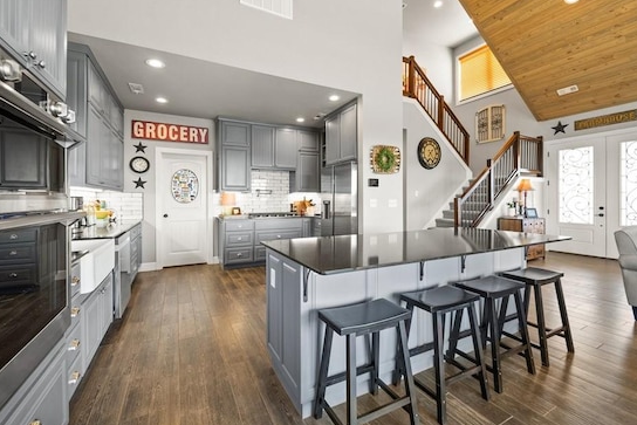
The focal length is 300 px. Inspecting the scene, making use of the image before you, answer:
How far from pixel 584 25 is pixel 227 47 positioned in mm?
5766

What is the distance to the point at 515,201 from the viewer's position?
6.22m

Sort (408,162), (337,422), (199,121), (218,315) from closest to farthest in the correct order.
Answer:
(337,422) → (218,315) → (199,121) → (408,162)

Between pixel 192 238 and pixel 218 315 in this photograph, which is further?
pixel 192 238

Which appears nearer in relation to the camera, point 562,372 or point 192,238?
point 562,372

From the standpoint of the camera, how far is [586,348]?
8.38 ft

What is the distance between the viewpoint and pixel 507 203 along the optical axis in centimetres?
608

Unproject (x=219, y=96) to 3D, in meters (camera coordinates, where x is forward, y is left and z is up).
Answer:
(4.10, 1.42, 1.65)

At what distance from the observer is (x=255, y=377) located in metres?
2.09

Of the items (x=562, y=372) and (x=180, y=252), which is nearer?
(x=562, y=372)

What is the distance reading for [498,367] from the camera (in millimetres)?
1985

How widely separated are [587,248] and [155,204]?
8427 millimetres

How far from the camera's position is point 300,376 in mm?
1723

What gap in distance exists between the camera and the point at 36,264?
1132 millimetres

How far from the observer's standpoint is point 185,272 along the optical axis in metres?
4.89

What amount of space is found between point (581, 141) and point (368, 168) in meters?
5.09

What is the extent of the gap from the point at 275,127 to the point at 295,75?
2.12 m

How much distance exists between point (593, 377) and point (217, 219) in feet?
16.9

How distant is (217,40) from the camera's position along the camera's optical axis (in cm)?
306

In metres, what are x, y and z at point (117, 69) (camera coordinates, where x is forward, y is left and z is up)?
(3.17, 2.26, 1.60)

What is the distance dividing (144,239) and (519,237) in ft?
17.3

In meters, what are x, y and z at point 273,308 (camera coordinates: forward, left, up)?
(2.13, 0.33, -0.69)

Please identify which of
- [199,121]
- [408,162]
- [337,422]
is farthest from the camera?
[408,162]
